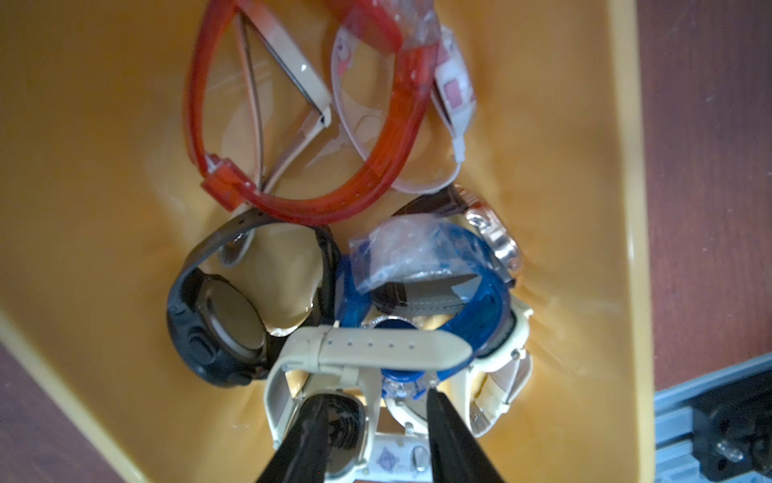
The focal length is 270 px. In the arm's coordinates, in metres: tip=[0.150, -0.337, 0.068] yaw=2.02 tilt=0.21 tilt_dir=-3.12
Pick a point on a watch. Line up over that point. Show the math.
Watch: pixel (223, 343)
Spot straight below the gripper: (381, 399)
Offset right in the picture ≈ -0.061 m
Offset up in the picture ≈ 0.013 m
Picture right, in the arm's axes = (cos(yaw), sin(yaw)) = (cos(2.02), sin(2.02)) = (-0.434, 0.901)
Picture up, in the arm's axes = (-sin(yaw), cos(yaw)) = (-0.901, -0.434)
Move = offset right × picture right + offset up × picture up = -0.061 × (-0.434, 0.901) + 0.013 × (-0.901, -0.434) = (0.015, -0.061) m
Goal = tip + move = (0.150, -0.337) + (0.015, -0.061) = (0.165, -0.398) m
Length of the move = √(0.015² + (-0.061)²) = 0.063 m
Lined up before the move (within 0.02 m)? 0.063 ≥ 0.02, so no
